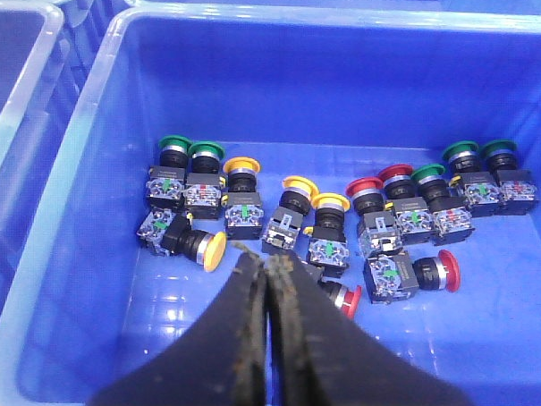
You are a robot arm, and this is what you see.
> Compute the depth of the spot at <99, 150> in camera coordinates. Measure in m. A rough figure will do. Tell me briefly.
In camera coordinates, the spot at <99, 150> has a depth of 0.31 meters.
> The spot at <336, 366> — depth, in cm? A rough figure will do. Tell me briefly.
The spot at <336, 366> appears at a camera distance of 6 centimeters.
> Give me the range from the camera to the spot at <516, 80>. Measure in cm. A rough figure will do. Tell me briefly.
Looking through the camera, the spot at <516, 80> is about 43 centimeters away.
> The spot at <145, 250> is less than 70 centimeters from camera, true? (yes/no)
yes
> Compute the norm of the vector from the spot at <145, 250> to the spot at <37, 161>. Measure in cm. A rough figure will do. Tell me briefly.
The Euclidean distance from the spot at <145, 250> to the spot at <37, 161> measures 13 centimeters.
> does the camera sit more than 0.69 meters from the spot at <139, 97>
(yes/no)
no
